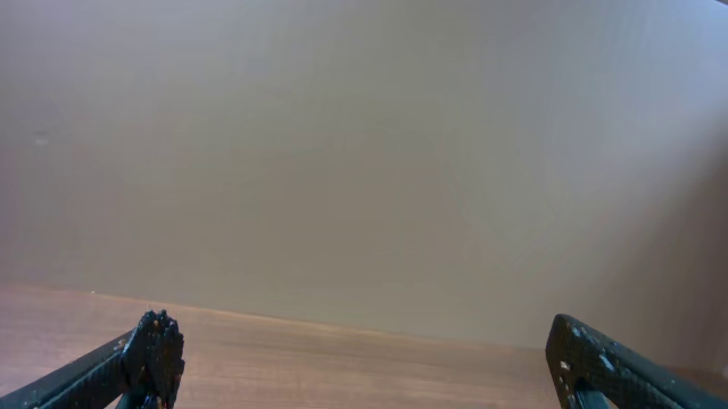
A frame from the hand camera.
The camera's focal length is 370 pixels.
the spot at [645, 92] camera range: 67.3 cm
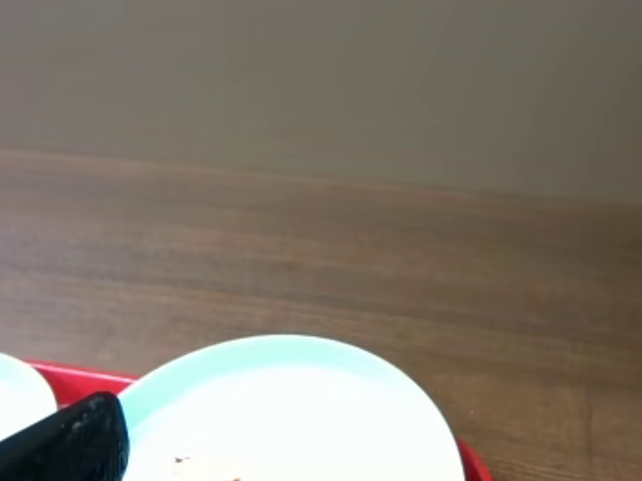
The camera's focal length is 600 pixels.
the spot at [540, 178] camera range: 59.2 cm
